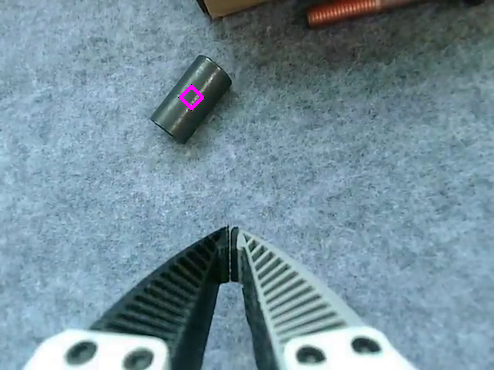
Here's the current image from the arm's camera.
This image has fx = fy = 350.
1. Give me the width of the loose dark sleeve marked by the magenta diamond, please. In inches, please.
It's about 0.7 inches across.
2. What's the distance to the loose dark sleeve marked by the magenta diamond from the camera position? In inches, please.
The camera is 5.4 inches from the loose dark sleeve marked by the magenta diamond.
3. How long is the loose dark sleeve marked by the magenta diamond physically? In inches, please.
Estimated 1.3 inches.
